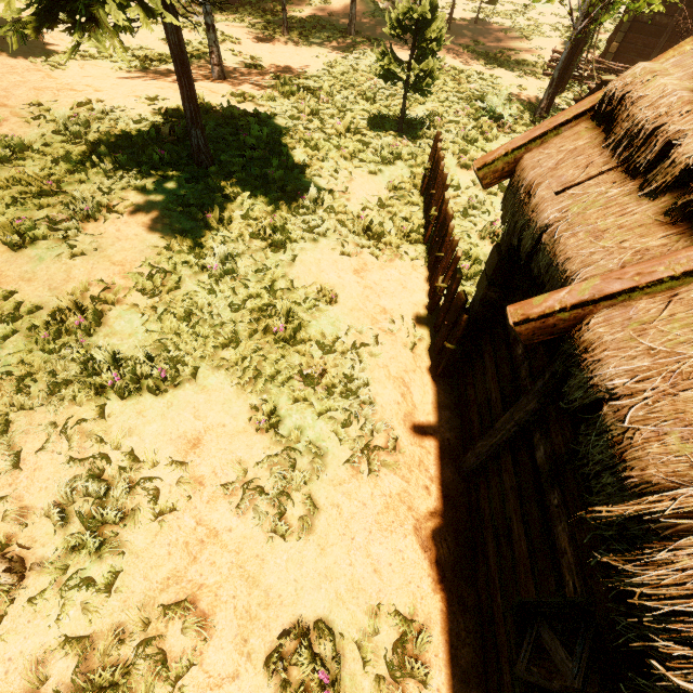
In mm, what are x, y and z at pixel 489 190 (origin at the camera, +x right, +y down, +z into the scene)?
(3594, -3919, 8680)

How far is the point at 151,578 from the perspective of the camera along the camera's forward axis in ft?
11.6

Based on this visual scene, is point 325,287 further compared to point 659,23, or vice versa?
point 659,23

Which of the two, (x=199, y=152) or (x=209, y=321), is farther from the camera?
(x=199, y=152)

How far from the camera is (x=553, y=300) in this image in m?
2.19

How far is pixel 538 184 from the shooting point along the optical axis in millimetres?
3018

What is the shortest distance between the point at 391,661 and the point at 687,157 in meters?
4.76

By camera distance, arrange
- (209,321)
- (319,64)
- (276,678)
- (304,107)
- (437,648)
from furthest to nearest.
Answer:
(319,64)
(304,107)
(209,321)
(437,648)
(276,678)

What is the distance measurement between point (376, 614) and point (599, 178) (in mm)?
4530

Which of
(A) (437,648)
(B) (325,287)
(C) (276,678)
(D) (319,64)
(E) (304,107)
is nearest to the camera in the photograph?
(C) (276,678)

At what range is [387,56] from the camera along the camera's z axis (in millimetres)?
8617

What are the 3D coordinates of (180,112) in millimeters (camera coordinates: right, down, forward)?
(-4040, -5698, 8422)

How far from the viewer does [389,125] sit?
1039 centimetres

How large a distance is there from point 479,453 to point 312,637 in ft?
8.83

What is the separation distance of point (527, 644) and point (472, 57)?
22.6 metres

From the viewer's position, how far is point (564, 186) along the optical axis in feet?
9.20

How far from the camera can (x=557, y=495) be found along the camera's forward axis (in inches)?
112

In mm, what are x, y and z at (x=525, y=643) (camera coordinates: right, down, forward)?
(1543, 2560, 2984)

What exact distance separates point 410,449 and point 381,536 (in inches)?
49.4

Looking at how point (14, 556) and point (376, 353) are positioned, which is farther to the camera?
point (376, 353)

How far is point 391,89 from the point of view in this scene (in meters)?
12.8

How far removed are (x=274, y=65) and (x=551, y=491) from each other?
712 inches

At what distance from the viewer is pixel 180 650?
3.28 m
